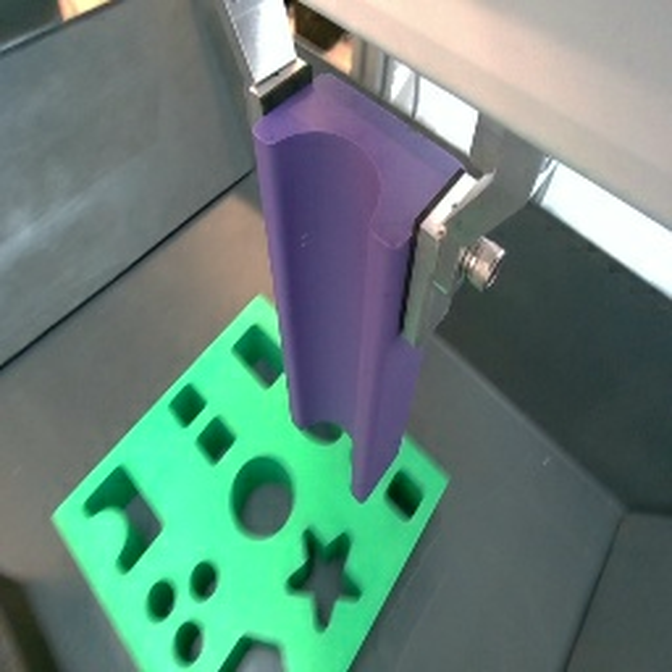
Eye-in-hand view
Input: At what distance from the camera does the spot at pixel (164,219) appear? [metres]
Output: 0.527 m.
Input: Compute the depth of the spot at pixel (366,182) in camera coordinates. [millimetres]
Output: 125 mm.
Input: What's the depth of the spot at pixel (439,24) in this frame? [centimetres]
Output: 7.7 cm.
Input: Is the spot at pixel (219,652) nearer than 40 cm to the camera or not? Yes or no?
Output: Yes.
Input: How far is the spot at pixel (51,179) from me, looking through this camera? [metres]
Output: 0.461 m.
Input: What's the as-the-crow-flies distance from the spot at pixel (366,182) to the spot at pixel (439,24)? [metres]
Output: 0.049 m.
